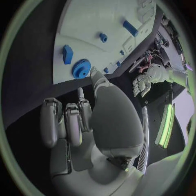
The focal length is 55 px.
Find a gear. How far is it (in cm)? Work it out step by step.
Location: (81, 67)
Edges: (73, 77), (89, 61)
Size in the image = sqrt((89 - 73)^2 + (77 - 61)^2) = 23 px
Actual size: about 5.9 cm
Distance from the camera = focal length * actual size / size in the image = 55 * 5.9 / 23 = 14.1 cm
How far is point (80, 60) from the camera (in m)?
0.129
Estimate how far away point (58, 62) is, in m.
0.093
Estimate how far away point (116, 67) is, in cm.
36.6
